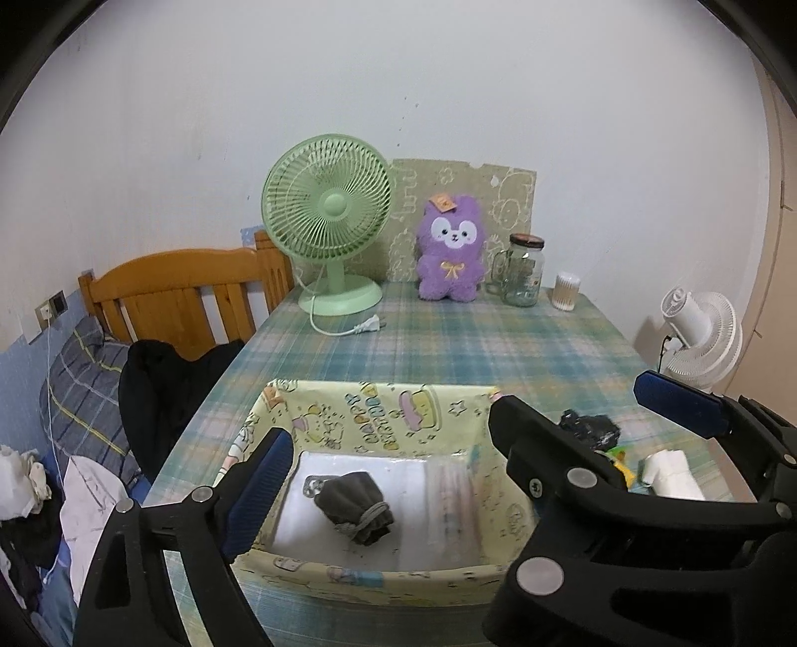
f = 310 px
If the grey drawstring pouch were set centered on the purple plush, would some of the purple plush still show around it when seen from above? yes
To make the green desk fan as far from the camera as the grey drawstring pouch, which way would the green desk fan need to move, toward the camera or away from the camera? toward the camera
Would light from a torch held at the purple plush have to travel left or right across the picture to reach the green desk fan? left
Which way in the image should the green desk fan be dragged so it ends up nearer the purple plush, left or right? right
